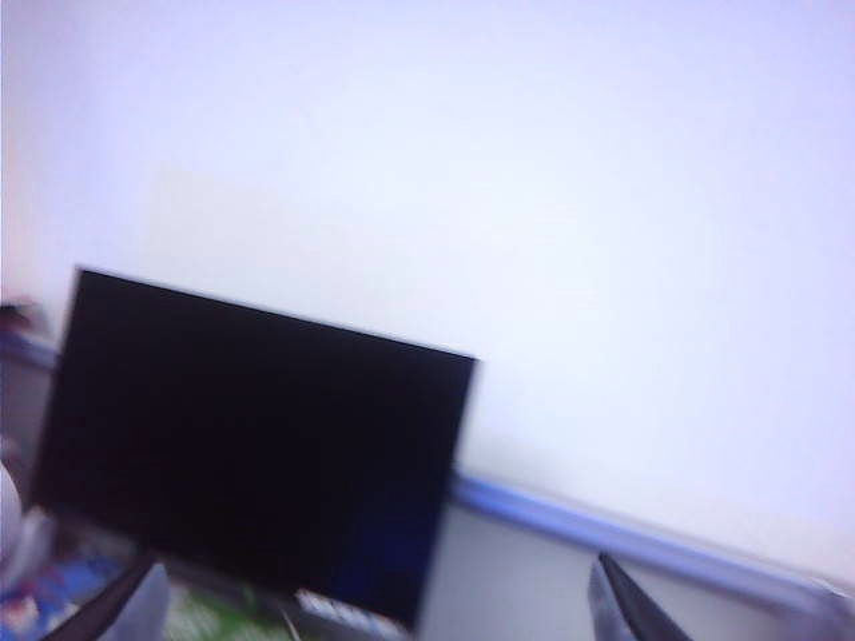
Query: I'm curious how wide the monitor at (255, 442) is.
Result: 31.4 cm.
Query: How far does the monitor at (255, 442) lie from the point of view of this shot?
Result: 70.8 cm.
